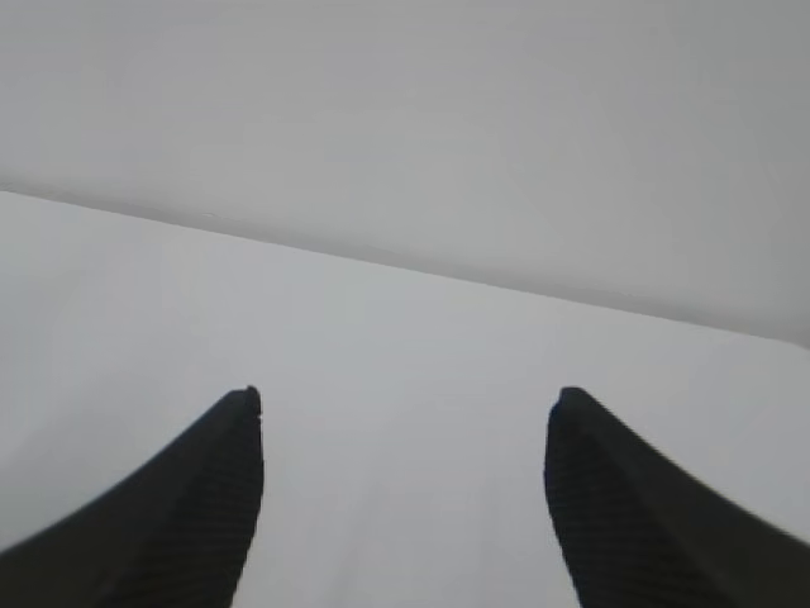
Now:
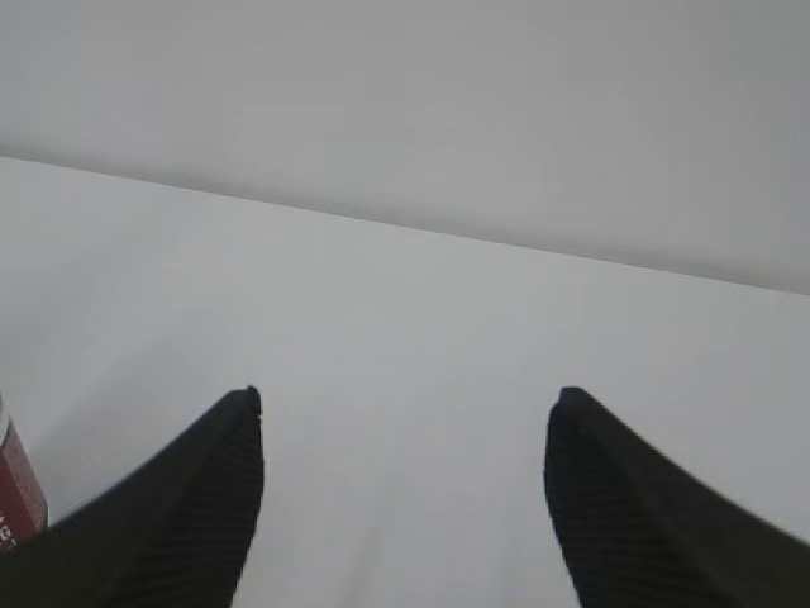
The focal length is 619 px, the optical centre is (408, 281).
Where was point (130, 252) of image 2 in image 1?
[71, 295]
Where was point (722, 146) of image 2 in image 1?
[674, 201]
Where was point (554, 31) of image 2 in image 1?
[512, 83]
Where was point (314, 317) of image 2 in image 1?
[263, 370]
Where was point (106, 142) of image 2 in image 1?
[51, 172]
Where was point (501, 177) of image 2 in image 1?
[459, 223]
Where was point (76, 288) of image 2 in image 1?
[11, 335]
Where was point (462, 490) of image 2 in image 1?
[409, 568]
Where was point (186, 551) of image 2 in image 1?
on the gripper
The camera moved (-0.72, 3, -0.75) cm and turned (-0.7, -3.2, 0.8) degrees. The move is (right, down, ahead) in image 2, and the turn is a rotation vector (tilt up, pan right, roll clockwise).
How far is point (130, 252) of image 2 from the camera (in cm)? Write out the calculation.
Match in image 1: (71, 295)
Lens distortion: small
Corrected for the turn = (71, 295) rotated by (0.7, 3.2, -0.8) degrees = (115, 291)
Shift in y = 291 − 252 = 39 px
Pixels from centre = 291 − 281 = 10 px
Depth = (focal length × move down − pixels from centre × move ahead) ÷ shift = (619 × 3 − 10 × (-0.75)) ÷ 39 = (1857 − (-7.5)) ÷ 39 = 1864.5 ÷ 39 = 47.8 cm
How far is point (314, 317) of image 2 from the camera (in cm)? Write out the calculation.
Match in image 1: (263, 370)
Lens distortion: small
Corrected for the turn = (263, 370) rotated by (0.7, 3.2, -0.8) degrees = (300, 363)
Shift in y = 363 − 317 = 46 px
Pixels from centre = 363 − 281 = 82 px
Depth = (focal length × move down − pixels from centre × move ahead) ÷ shift = (619 × 3 − 82 × (-0.75)) ÷ 46 = (1857 − (-61.5)) ÷ 46 = 1918.5 ÷ 46 = 41.7 cm
